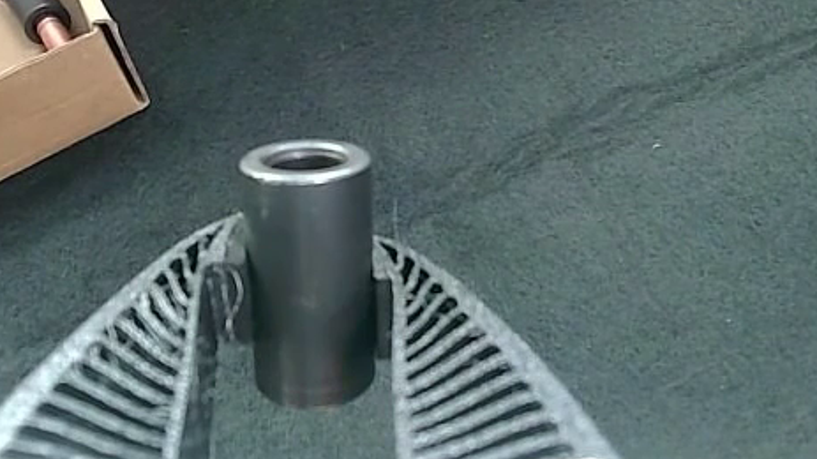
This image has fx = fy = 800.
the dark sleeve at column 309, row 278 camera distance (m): 0.119
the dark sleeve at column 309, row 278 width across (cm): 1.8
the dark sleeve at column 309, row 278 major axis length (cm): 4.1
